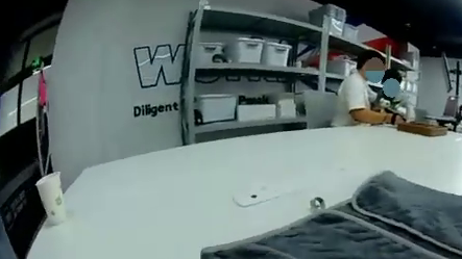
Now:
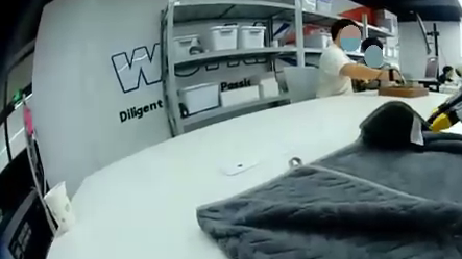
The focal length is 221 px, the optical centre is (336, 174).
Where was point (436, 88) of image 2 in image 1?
[453, 128]
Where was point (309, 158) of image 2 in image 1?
[332, 200]
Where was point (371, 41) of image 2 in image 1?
[392, 73]
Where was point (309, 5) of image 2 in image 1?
[336, 30]
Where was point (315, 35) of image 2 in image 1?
[338, 61]
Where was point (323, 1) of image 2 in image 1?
[350, 27]
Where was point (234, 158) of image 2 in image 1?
[248, 185]
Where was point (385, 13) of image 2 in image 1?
[408, 46]
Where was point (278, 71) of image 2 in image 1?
[298, 92]
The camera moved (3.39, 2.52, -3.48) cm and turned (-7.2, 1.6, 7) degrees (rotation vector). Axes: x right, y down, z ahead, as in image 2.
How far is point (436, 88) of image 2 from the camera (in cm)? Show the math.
Same point in image 1: (453, 128)
Lens distortion: too large to triangulate
Estimated depth ≈ 201.7 cm
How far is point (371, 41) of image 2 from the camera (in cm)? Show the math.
Same point in image 1: (392, 73)
Lens distortion: too large to triangulate
Estimated depth ≈ 192.1 cm
